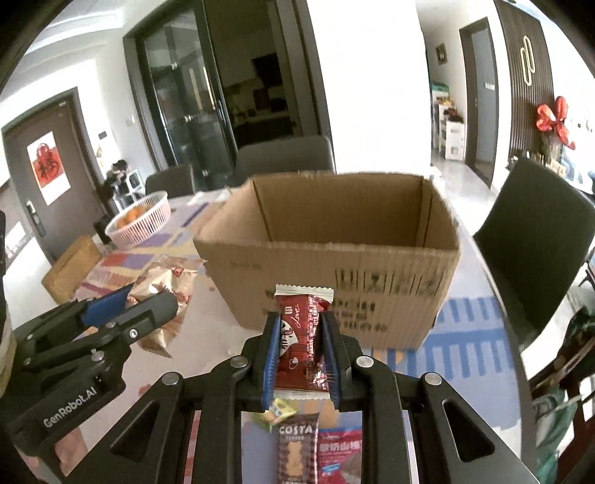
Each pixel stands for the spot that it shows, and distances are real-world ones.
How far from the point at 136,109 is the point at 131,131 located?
232 millimetres

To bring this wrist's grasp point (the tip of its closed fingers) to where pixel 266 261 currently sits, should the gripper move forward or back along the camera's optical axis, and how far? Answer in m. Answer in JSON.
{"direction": "forward", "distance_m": 0.057}

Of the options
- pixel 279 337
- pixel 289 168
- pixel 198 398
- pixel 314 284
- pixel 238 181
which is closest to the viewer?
pixel 198 398

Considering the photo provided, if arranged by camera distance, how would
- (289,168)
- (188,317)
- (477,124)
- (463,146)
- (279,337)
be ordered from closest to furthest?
(279,337), (188,317), (289,168), (477,124), (463,146)

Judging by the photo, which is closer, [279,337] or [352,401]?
[352,401]

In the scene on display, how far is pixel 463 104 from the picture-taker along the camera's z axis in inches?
82.09

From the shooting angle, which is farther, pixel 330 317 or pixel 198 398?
pixel 330 317

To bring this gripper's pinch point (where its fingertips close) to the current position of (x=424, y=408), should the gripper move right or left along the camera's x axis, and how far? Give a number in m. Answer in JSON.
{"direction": "right", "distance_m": 0.038}

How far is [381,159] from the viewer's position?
1243mm

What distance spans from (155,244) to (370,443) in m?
0.661

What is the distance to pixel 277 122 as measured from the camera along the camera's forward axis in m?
2.939

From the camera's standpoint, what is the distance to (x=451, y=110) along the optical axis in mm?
2364

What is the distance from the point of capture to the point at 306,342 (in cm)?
10.2

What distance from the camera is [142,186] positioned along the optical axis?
180.1 cm

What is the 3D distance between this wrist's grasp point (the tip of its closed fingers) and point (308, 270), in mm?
56

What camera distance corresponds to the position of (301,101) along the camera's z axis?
4.205 feet

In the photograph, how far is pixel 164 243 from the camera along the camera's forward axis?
537 mm

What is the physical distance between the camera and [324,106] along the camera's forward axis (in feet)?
3.641

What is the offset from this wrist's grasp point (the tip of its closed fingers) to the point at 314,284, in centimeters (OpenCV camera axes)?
(1.0, -1.4, 5.8)

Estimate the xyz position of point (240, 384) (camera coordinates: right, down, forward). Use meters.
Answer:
(-0.020, 0.043, 0.067)

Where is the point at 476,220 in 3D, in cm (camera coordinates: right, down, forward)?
(152.2, -31.4, 154.3)

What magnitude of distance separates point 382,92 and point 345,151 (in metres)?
0.438

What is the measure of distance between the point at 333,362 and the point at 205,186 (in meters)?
2.082

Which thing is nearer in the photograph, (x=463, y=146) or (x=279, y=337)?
(x=279, y=337)

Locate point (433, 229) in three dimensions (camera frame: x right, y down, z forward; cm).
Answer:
(14.1, -2.9, 21.6)

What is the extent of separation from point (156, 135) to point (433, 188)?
7.170 ft

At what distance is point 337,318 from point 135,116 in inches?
89.71
